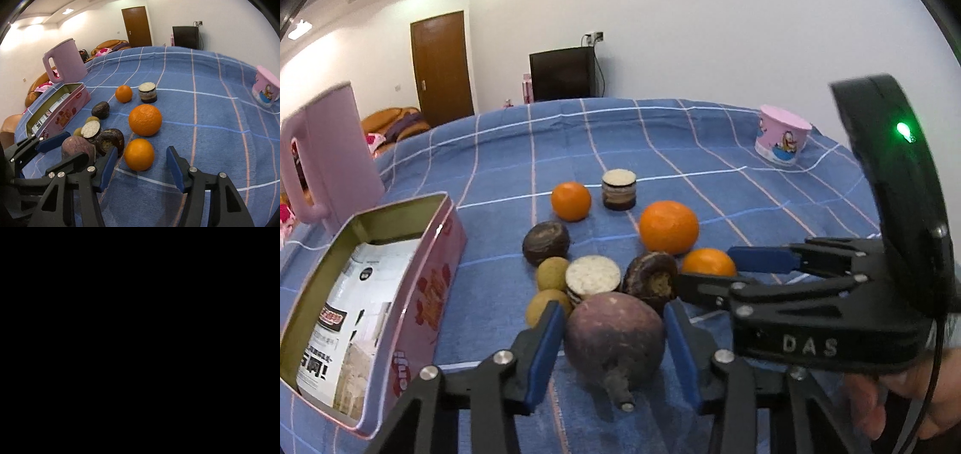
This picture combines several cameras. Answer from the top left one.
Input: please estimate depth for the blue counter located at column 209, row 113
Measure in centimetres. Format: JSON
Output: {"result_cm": 15.7}
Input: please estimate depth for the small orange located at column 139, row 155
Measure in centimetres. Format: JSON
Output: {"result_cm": 10.7}
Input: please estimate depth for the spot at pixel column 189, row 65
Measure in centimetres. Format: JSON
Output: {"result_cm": 27.4}
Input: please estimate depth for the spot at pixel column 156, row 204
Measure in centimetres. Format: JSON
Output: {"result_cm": 8.8}
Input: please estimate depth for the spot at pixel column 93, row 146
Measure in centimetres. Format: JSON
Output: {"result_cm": 13.1}
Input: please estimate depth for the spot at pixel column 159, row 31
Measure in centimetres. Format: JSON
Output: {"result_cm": 247.5}
